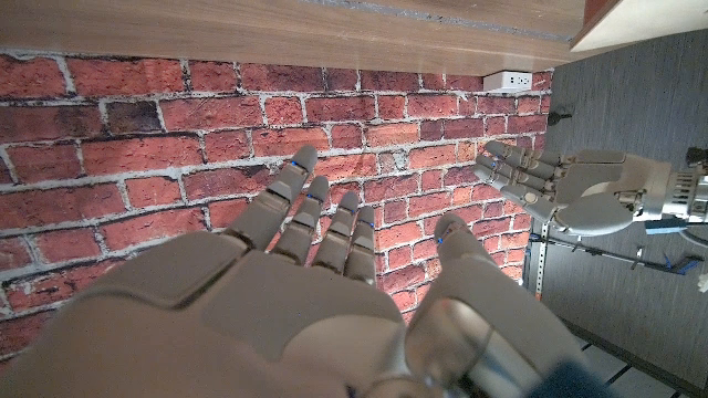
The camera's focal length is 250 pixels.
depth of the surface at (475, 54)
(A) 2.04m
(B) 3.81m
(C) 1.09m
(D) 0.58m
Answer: D
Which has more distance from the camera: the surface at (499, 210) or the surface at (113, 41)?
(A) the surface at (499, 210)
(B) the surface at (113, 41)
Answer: A
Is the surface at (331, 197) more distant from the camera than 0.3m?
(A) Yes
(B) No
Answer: A
